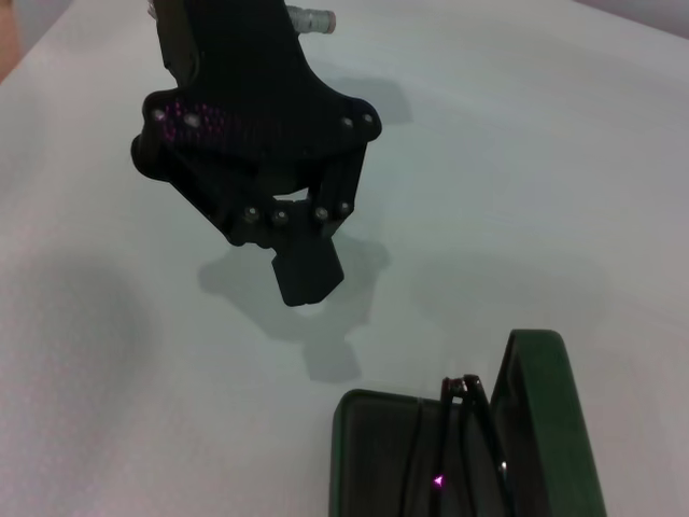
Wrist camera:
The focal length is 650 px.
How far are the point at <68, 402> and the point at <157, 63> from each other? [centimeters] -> around 21.7 cm
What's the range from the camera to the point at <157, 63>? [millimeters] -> around 386 mm
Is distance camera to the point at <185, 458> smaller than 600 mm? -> yes
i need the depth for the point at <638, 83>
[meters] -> around 0.529 m
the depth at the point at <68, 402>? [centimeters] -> around 25.1 cm
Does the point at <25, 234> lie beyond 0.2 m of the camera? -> yes
